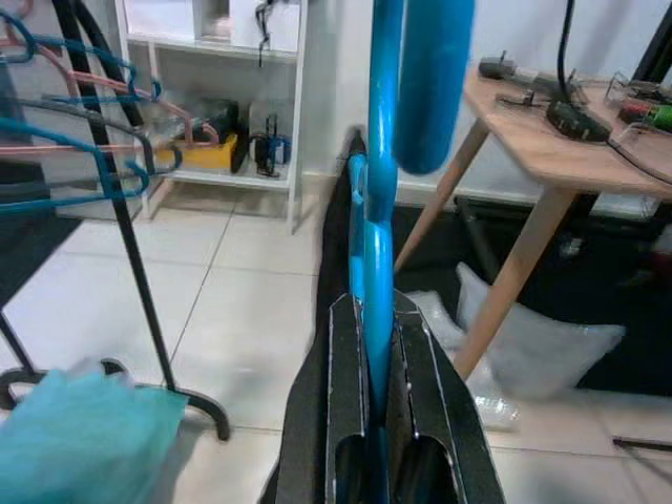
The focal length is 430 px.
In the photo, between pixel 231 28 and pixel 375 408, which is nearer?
pixel 375 408

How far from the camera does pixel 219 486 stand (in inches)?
32.67

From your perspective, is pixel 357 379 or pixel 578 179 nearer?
pixel 357 379

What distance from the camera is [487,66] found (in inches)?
34.07

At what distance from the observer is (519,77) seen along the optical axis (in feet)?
2.838

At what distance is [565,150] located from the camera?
1.951 ft

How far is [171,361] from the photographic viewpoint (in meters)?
1.002

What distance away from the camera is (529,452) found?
37.22 inches

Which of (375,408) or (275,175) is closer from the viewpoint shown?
(375,408)

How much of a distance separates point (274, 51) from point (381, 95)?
1.236 m

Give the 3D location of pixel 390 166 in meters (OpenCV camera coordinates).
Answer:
(0.011, -0.017, 0.087)

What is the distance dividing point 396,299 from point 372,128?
1.44 inches

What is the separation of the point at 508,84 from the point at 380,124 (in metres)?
0.888

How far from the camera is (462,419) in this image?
67 millimetres

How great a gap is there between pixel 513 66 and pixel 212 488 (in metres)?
1.054

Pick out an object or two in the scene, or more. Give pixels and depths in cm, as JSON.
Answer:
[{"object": "blue stem", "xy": [370, 274], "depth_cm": 8.9}]

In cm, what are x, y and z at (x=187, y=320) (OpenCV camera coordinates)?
(-39.5, 19.2, 110.7)

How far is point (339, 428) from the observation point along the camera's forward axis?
0.065 m
